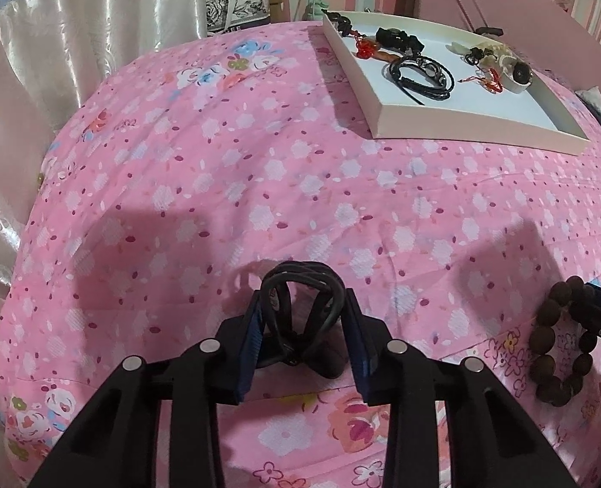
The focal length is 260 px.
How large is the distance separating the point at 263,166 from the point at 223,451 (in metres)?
0.180

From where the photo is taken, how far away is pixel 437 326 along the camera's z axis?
128 mm

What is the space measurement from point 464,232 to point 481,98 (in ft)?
0.650

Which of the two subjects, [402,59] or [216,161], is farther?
[402,59]

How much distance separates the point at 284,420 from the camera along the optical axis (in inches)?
4.41

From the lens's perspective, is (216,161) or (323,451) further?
(216,161)

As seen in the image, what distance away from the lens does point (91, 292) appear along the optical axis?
12.4 cm

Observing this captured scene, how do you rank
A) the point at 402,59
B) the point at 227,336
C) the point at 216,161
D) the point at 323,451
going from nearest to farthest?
the point at 227,336, the point at 323,451, the point at 216,161, the point at 402,59

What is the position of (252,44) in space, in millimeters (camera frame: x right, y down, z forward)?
(-57, -232, 238)

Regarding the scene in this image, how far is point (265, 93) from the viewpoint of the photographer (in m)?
0.204

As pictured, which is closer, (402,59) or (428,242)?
(428,242)

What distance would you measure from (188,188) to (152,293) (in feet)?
0.245

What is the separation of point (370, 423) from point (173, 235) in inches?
6.21

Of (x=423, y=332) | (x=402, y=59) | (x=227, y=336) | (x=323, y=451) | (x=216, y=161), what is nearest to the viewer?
(x=227, y=336)

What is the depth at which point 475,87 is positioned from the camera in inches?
8.81

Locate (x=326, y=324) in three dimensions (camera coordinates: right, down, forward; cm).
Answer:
(1.0, 3.1, 9.7)

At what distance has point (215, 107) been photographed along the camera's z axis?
0.625 ft

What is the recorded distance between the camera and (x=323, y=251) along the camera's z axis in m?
0.150

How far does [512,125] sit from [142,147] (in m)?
0.321

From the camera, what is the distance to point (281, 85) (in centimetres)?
21.1

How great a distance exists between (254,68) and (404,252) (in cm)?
22.8

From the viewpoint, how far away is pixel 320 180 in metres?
0.170

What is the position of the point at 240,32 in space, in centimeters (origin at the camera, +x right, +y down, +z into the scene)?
(-8.7, -30.0, 27.9)
